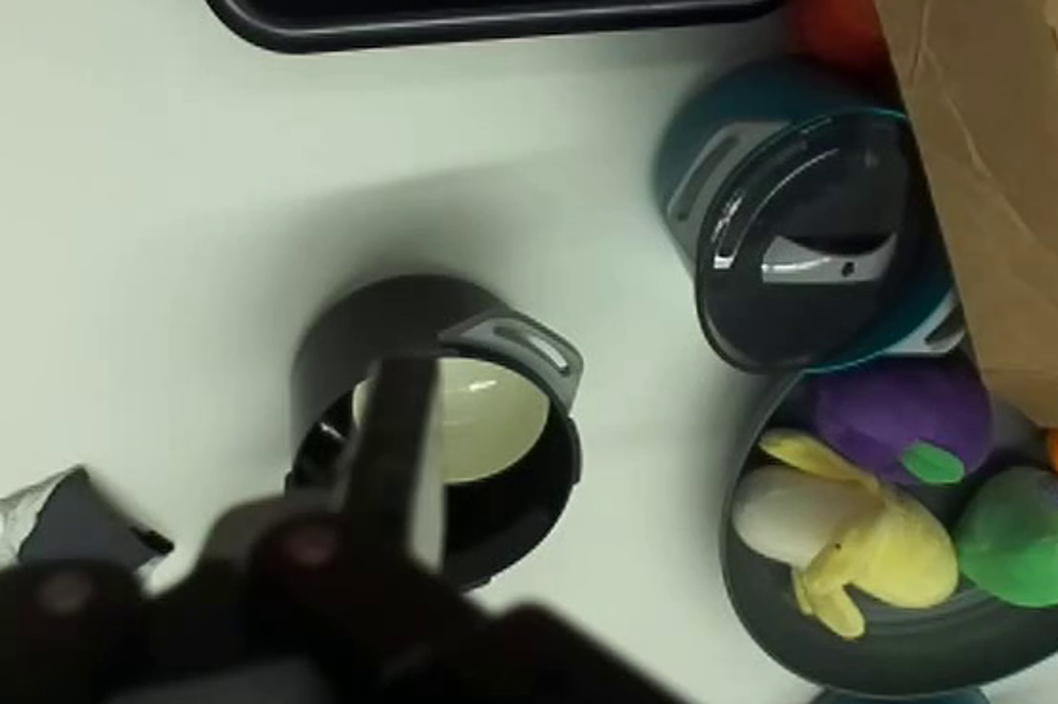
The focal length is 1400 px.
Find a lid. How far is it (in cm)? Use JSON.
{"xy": [819, 266], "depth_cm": 51.2}
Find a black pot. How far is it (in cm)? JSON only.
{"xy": [421, 314], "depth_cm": 55.6}
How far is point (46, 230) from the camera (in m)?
0.56
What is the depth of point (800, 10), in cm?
55.2
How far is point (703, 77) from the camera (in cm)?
58.2
